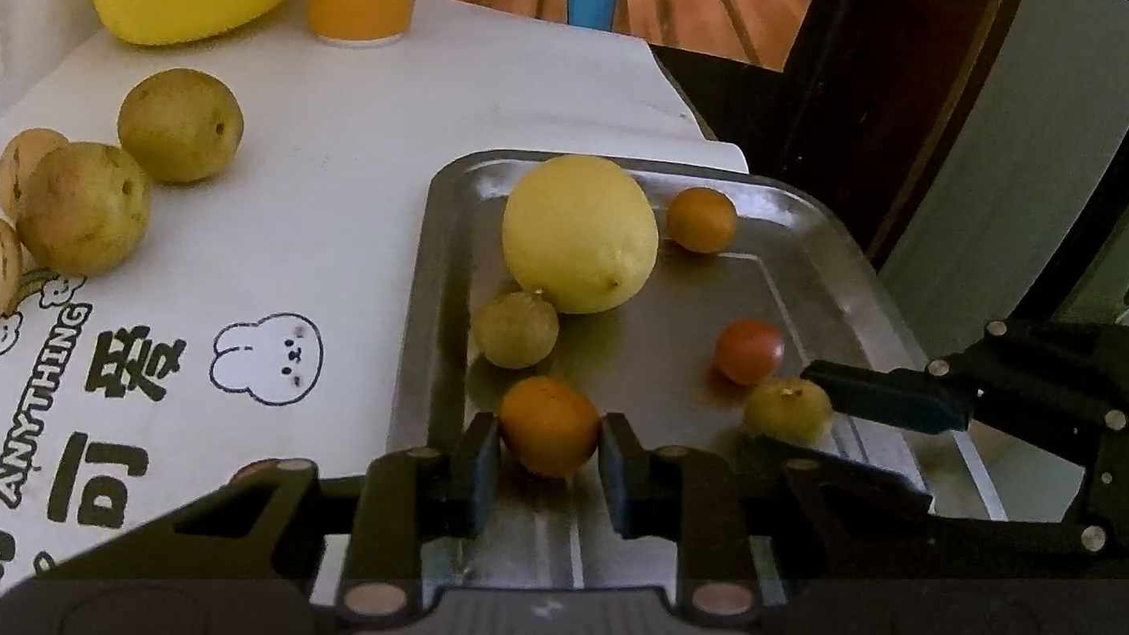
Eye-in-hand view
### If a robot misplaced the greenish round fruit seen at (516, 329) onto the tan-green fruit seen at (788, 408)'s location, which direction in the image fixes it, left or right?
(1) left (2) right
(1)

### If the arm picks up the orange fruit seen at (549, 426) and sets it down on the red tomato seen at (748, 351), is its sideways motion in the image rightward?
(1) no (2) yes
(2)

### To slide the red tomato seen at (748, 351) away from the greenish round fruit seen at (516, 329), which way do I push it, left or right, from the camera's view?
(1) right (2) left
(1)

